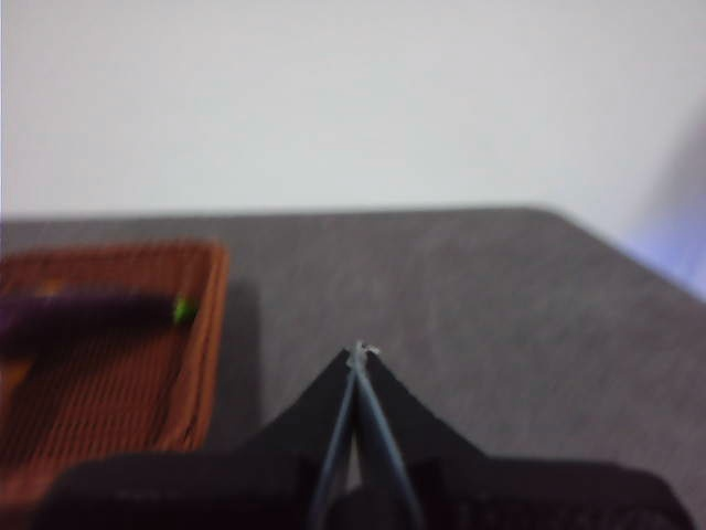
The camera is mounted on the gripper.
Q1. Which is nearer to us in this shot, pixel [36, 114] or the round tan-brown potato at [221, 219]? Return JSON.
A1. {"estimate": null}

Q2. Kindly provide the distance between pixel [470, 146] and pixel [212, 17]. In cm, please. Return JSON.
A2. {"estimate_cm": 39.4}

Q3. Estimate the camera's range to pixel [107, 303]. In cm, please. Return JSON.
A3. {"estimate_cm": 34.8}

Q4. Along the viewing direction, how far away is the basket at [122, 366], in cm? Return JSON.
A4. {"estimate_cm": 37.0}

